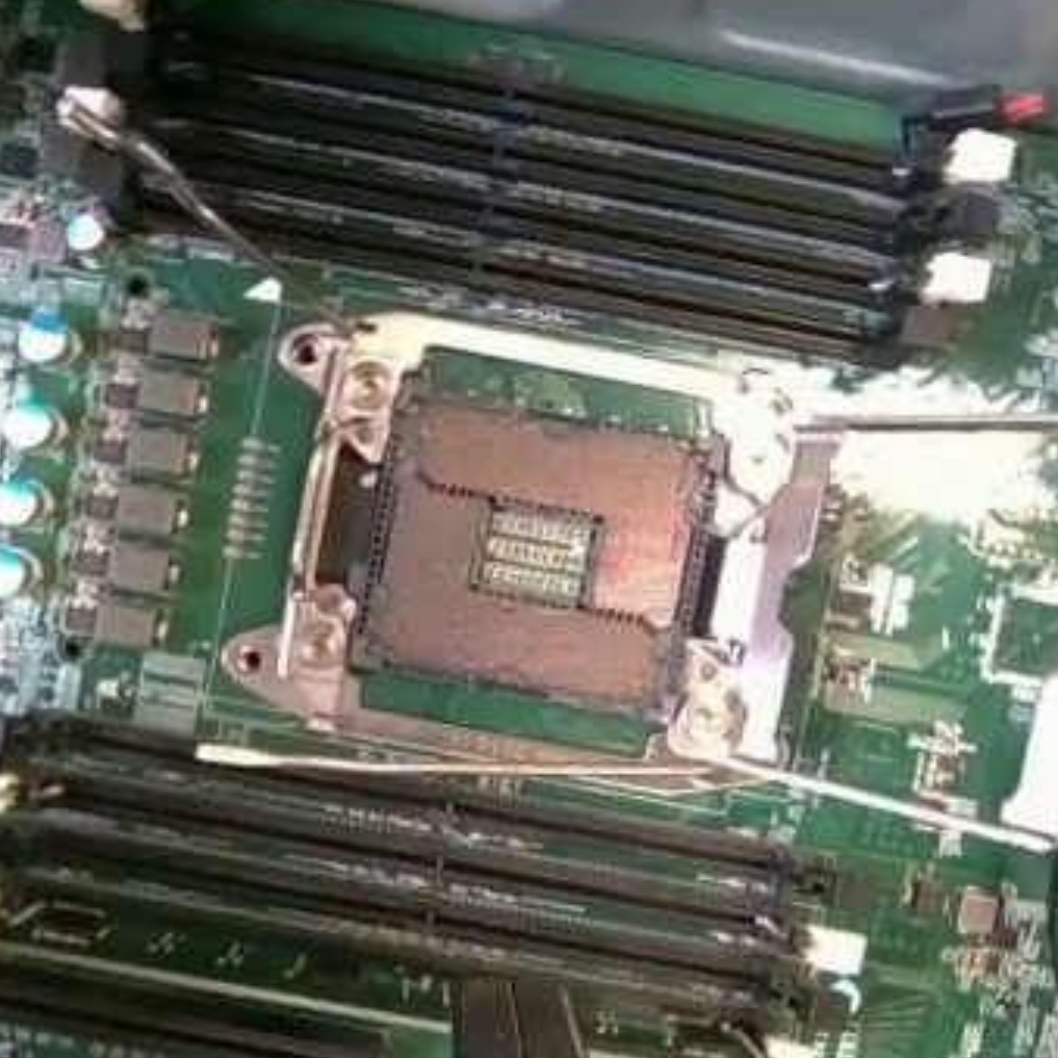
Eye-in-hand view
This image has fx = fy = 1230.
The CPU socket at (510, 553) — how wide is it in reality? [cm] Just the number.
5.7
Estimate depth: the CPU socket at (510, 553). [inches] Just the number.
8.7
